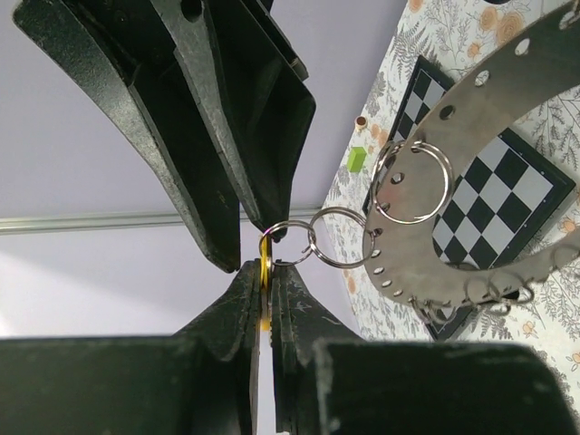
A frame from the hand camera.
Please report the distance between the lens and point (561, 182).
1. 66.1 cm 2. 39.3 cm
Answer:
2. 39.3 cm
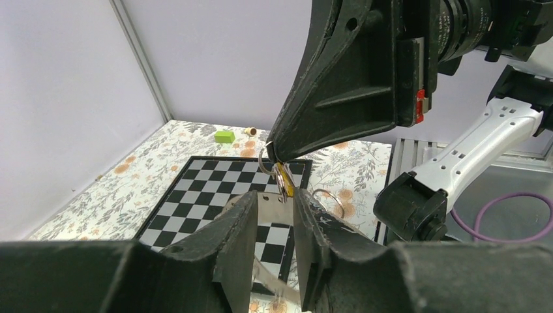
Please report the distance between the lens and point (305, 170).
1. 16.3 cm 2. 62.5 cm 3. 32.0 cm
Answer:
2. 62.5 cm
